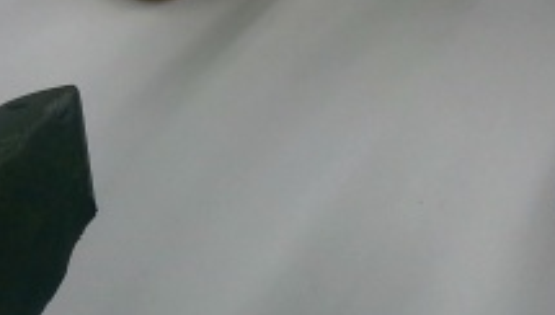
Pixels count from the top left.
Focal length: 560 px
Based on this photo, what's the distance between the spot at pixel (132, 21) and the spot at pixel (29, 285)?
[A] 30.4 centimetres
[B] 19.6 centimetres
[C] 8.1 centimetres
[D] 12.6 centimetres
[B]
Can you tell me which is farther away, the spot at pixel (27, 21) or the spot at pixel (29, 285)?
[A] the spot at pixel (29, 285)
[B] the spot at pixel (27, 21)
[B]
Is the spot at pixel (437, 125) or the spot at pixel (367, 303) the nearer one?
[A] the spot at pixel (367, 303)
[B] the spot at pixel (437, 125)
[A]
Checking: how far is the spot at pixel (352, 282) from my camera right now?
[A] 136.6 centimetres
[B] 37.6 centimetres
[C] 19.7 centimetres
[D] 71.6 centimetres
[C]
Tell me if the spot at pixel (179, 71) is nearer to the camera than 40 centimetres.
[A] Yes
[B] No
[A]
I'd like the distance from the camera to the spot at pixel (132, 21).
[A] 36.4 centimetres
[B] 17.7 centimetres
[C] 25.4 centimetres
[C]
